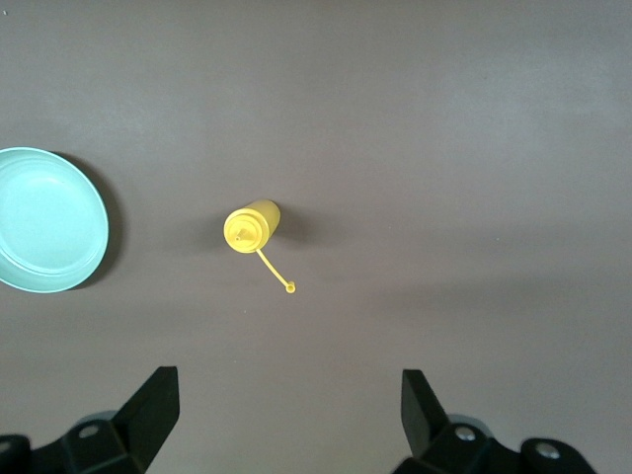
> Tell me which way, left or right, the TCP should go for the yellow squeeze bottle.
left
> tcp to the yellow squeeze bottle along the approach axis, how far
Report lengths in inches. Just the number.
9.2
